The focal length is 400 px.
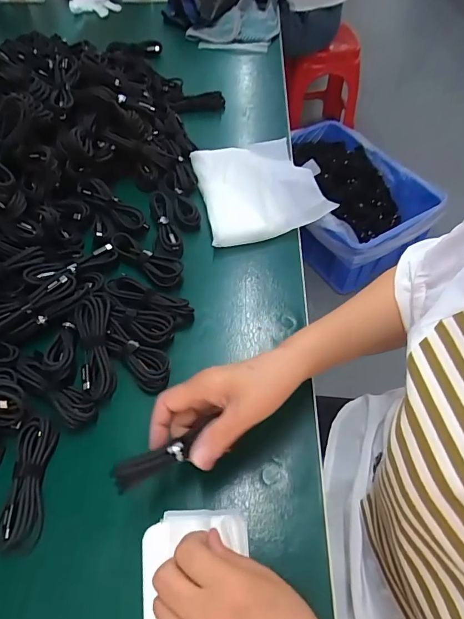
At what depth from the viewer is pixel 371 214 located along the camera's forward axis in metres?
1.489

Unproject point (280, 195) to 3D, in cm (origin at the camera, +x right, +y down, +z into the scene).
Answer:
(6.4, -15.1, 53.8)

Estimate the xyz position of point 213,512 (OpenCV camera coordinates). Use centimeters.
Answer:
(-1.5, 17.3, 34.5)

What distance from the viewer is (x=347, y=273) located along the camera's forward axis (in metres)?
1.408

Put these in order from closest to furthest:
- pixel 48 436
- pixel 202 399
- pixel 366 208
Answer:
pixel 202 399 → pixel 48 436 → pixel 366 208

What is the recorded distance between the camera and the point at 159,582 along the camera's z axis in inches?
11.20

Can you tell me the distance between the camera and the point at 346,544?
1.424 feet

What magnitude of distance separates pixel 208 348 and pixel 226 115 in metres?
0.504

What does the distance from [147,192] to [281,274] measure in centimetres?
25.7

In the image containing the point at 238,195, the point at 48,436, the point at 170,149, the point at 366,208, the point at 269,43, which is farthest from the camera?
the point at 366,208

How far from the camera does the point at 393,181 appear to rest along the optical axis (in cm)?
153.3

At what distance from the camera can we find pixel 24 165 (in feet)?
1.711

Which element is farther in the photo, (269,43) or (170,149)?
(269,43)

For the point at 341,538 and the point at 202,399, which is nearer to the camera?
the point at 202,399

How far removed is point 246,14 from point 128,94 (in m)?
0.503

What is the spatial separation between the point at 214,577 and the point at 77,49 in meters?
0.781

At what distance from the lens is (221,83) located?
34.12 inches

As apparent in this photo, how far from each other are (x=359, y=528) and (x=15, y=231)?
51.0 centimetres

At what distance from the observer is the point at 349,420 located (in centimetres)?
48.6

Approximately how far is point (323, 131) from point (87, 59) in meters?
1.290

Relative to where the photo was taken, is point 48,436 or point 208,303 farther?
point 208,303

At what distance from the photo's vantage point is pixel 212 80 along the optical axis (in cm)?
89.1

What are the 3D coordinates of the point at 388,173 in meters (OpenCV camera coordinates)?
(0.598, -0.520, 1.541)
